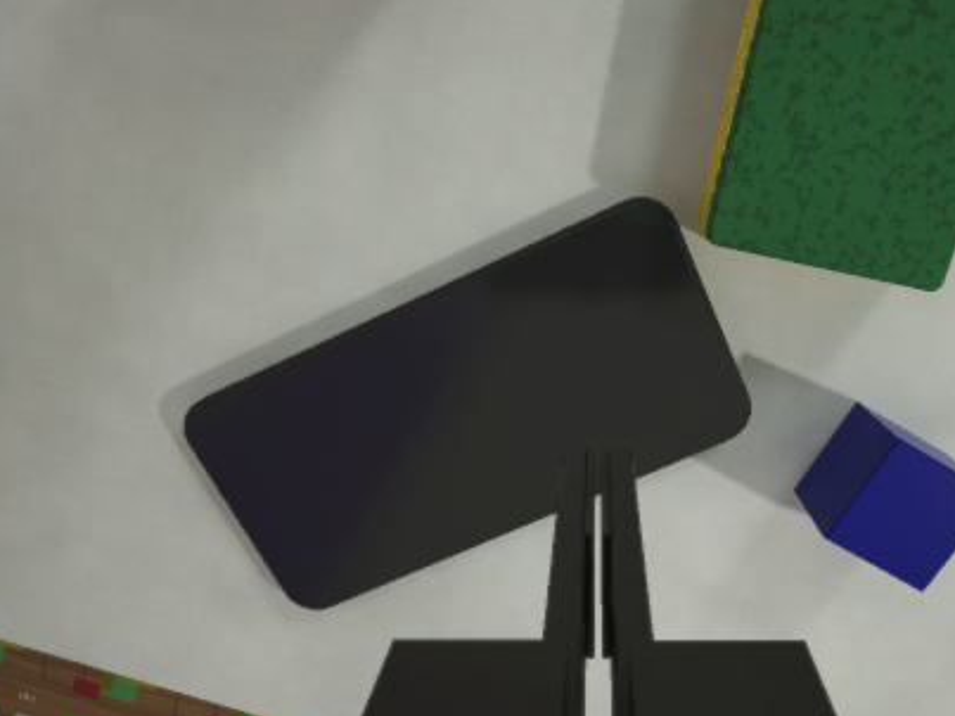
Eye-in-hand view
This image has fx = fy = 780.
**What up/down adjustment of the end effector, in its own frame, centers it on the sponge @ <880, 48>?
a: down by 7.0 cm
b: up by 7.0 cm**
b

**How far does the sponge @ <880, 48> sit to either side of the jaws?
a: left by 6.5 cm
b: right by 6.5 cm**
b

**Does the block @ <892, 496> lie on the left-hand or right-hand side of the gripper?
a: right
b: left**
a

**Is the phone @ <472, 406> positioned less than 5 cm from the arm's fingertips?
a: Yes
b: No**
b

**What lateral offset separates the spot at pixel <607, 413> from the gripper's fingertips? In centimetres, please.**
right by 0.3 cm

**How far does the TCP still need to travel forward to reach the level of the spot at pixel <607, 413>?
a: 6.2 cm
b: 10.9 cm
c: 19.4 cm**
b

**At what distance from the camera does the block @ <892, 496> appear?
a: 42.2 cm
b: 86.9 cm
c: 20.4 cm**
c

